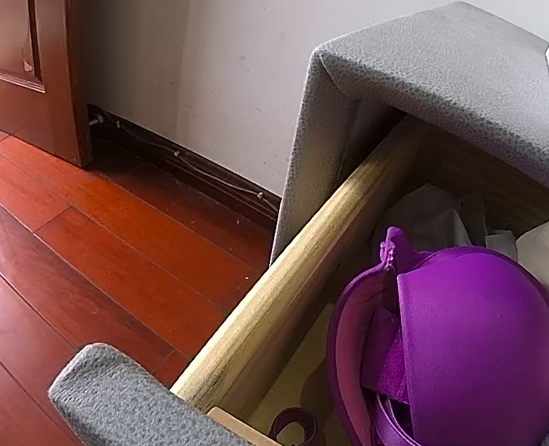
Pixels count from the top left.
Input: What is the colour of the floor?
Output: Reddish brown
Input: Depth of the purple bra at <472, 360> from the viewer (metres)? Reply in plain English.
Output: The distance from the camera to the purple bra at <472, 360> is 0.152 meters.
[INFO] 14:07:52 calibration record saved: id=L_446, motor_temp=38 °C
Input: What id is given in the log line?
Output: The id given in the log line is L_446.
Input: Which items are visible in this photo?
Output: Nightstand, open drawer, bra, door, wall, floor
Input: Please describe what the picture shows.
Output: The picture shows an open drawer of a grey padded nightstand containing a purple bra and other pale fabric items, with a wooden floor and part of a door in the background.
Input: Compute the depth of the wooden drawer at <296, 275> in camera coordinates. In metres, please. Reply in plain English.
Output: The wooden drawer at <296, 275> lies at roughly 0.172 meters from the camera.
